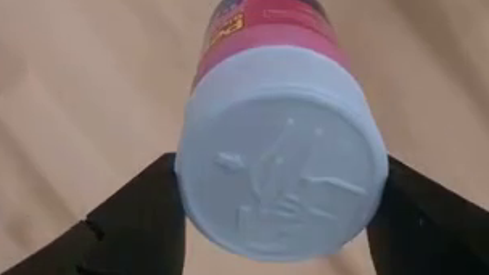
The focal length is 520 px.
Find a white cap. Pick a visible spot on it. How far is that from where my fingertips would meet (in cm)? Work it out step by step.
Where the fingertips would meet: at (279, 172), depth ≈ 10.9 cm
White cap: at (283, 158), depth ≈ 8.8 cm
Forward = object depth - fingertip depth = 8.8 - 10.9 = -2.1 cm
Right of the fingertips ≈ -0.1 cm
Down from the fingertips ≈ -0.6 cm
Straight-line distance = √(forward² + right² + down²) = √((-2.1)² + (-0.1)² + (-0.6)²) = 2.2 cm
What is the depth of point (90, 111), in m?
0.34
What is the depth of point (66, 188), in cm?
35.6
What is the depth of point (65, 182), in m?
0.35
